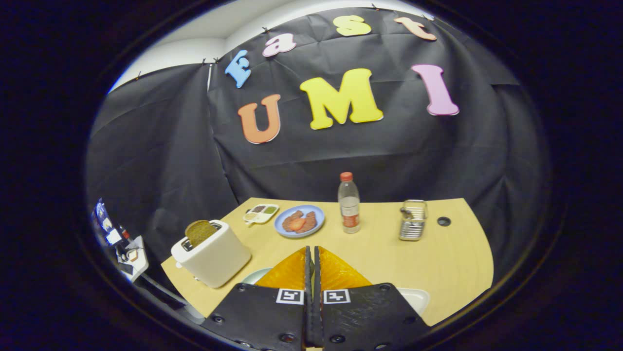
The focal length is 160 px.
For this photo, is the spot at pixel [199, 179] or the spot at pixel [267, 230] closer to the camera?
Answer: spot at pixel [267, 230]
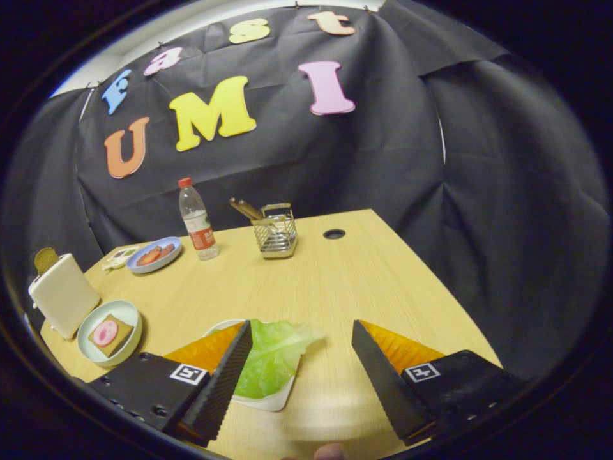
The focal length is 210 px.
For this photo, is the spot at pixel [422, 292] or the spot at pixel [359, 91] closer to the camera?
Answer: spot at pixel [422, 292]
